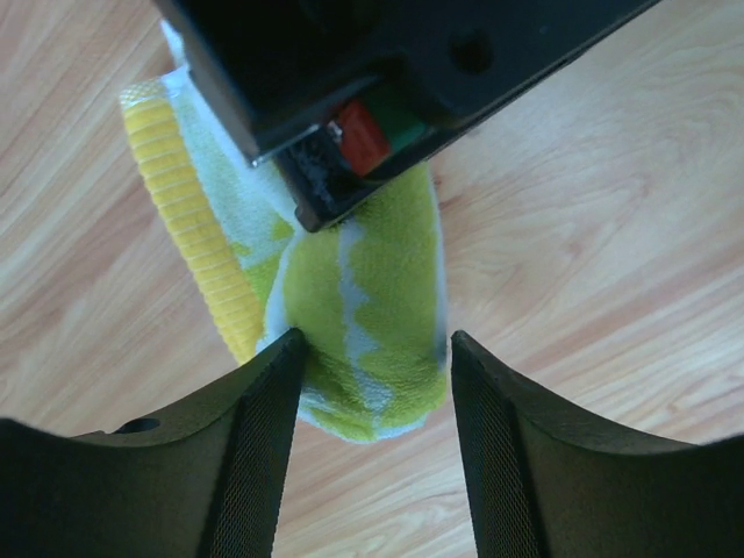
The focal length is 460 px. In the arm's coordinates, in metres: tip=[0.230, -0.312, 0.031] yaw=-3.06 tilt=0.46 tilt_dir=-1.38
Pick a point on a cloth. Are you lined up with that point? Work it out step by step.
Cloth: pixel (360, 284)
Going straight down, the gripper lands at: (376, 344)
Error right in the image ≈ -0.004 m
Error up in the image ≈ 0.024 m
Image right, in the arm's axes = (cos(yaw), sin(yaw)) = (cos(-3.06), sin(-3.06)) = (-0.997, -0.082)
Image up, in the arm's axes = (-sin(yaw), cos(yaw)) = (0.082, -0.997)
Move = error right × image right + error up × image up = -0.004 × (-0.997, -0.082) + 0.024 × (0.082, -0.997) = (0.006, -0.024) m
Goal = tip + move = (0.230, -0.312) + (0.006, -0.024) = (0.236, -0.336) m
Distance to move = √(0.006² + (-0.024)²) = 0.025 m
Lined up (within 0.02 m)? 0.025 ≥ 0.02, so no
